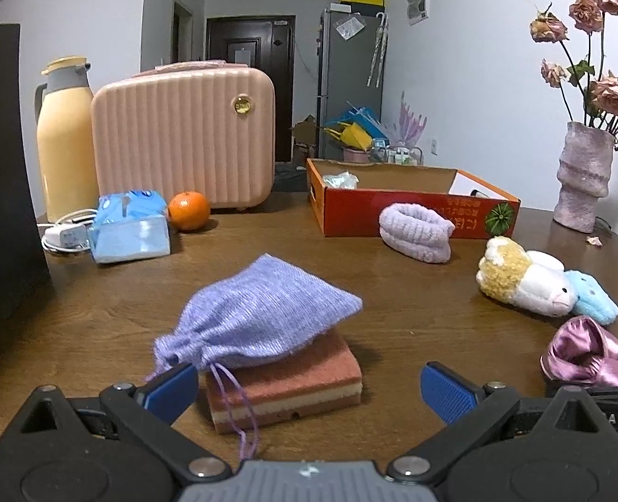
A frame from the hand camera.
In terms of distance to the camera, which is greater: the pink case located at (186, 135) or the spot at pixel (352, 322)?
The pink case located at (186, 135)
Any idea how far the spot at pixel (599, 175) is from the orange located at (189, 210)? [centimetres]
79.8 cm
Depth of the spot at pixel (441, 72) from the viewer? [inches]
68.3 in
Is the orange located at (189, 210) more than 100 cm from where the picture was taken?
No
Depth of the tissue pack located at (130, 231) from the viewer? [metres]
0.388 m
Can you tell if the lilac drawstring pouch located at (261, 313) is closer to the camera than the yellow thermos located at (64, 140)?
Yes
